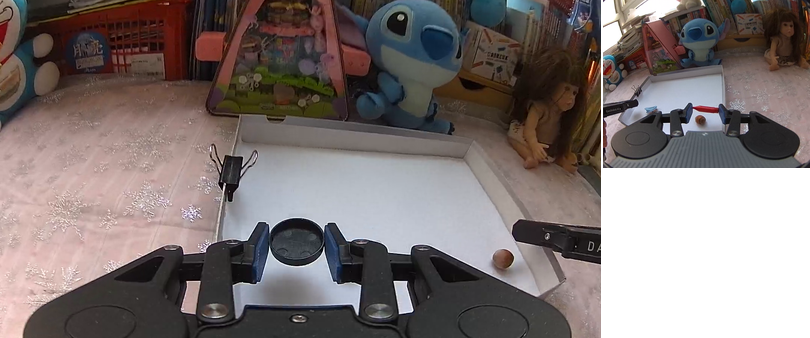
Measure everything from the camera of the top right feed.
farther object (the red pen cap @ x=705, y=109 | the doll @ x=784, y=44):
The doll.
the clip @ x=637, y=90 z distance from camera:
290 millimetres.
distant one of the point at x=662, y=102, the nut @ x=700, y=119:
The point at x=662, y=102.
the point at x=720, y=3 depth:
338 millimetres.
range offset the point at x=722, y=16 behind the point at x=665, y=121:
299 millimetres.
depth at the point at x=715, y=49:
420 millimetres.
